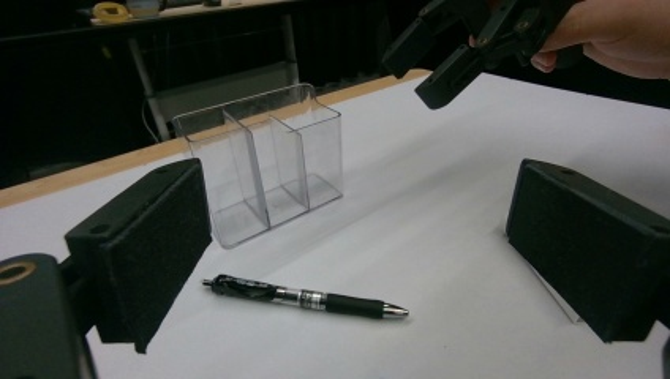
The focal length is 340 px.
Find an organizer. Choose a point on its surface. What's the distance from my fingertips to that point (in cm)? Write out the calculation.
Where the fingertips would meet: at (365, 196), depth ≈ 11.2 cm
Organizer: at (264, 138), depth ≈ 26.9 cm
Forward = object depth − fingertip depth = 26.9 − 11.2 = 15.7 cm
Right of the fingertips ≈ -6.5 cm
Down from the fingertips ≈ -4.3 cm
Straight-line distance = √(forward² + right² + down²) = √(15.7² + (-6.5)² + (-4.3)²) = 17.5 cm
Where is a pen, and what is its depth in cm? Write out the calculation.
Location: (229, 286)
Edge pixels: (203, 281), (407, 315)
Apparent span = √((407 − 203)² + (315 − 281)²) = 207 px
Actual span ≈ 14.9 cm
Depth = focal length × actual span / apparent span = 340 × 14.9 / 207 = 24.5 cm
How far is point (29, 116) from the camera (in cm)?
165.7
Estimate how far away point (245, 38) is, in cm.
207.7
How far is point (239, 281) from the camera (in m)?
0.248
